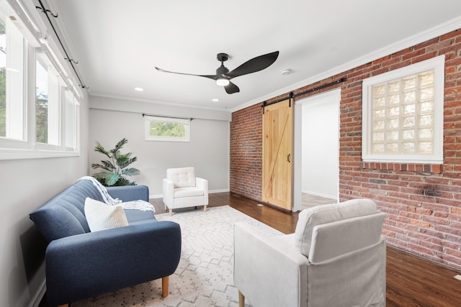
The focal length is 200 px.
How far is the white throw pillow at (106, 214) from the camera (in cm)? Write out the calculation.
Edges: (85, 215), (125, 215)
Actual span: about 30.9 cm
Span in pixels = 125 - 85 = 40 px
Depth = focal length * actual span / span in pixels = 200 * 30.9 / 40 = 154.5 cm
